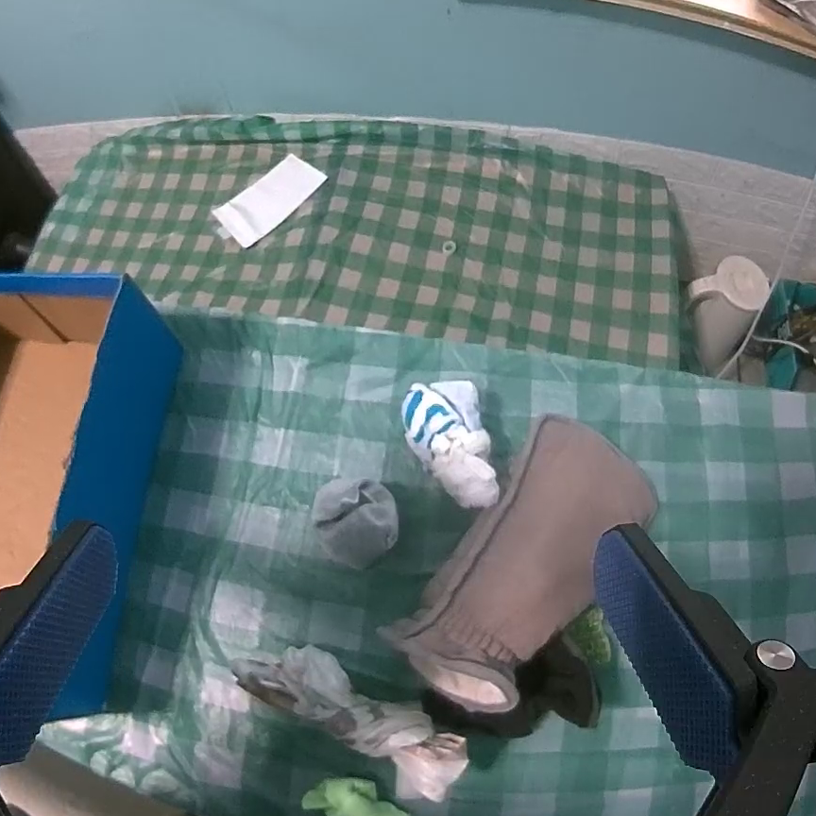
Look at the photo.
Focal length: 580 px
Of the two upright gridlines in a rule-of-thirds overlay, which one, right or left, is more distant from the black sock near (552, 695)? Left.
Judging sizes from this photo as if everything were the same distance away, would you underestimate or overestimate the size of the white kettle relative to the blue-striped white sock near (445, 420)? Underestimate.
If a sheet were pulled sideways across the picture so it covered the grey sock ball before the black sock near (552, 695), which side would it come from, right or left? Left.
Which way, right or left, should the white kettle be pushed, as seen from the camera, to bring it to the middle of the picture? Left.
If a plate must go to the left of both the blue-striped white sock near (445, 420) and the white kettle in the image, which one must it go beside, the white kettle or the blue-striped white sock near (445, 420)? The blue-striped white sock.
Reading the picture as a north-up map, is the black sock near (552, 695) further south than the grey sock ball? Yes.
